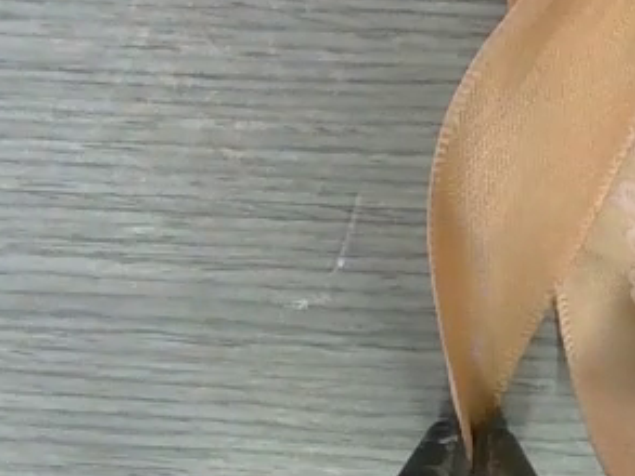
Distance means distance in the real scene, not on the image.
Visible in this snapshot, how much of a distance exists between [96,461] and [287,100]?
74 mm

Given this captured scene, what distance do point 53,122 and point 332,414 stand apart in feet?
0.191

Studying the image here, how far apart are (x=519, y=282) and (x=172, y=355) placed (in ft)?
0.182

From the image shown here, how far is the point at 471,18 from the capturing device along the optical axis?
11.5cm

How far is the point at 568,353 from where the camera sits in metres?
0.131

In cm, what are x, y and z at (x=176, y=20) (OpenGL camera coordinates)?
(-1.7, 2.7, -12.3)

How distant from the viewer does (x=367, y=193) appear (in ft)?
0.424

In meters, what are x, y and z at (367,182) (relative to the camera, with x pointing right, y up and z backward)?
(0.007, 0.007, -0.128)

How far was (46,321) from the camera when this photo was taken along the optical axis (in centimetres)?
15.0

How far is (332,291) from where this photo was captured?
0.137m

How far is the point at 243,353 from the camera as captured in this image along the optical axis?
14.6cm

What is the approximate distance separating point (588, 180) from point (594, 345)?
26 millimetres

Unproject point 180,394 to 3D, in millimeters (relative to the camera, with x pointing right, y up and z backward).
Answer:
(-21, -25, -152)

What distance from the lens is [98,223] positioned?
0.140 meters

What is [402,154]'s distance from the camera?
4.94 inches

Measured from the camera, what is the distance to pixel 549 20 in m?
0.107

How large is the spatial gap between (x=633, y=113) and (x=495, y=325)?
3.6 centimetres

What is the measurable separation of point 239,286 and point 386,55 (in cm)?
4.1
